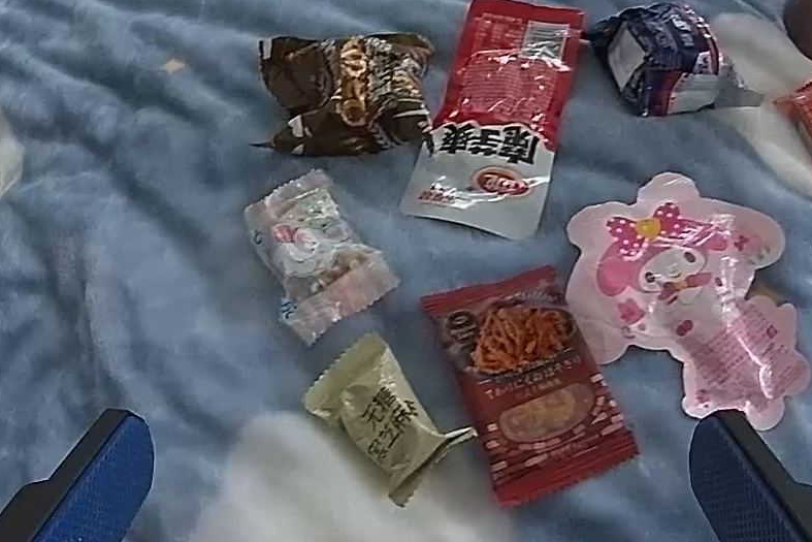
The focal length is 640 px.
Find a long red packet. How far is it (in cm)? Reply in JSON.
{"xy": [495, 102], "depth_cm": 30.3}
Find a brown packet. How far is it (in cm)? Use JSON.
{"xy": [346, 92], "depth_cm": 28.0}
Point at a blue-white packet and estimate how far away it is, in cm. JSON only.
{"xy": [666, 58], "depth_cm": 28.5}
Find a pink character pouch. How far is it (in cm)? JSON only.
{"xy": [692, 290], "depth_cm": 24.7}
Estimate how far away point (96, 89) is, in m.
0.340
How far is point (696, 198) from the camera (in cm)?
27.0
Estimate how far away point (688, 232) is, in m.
0.262
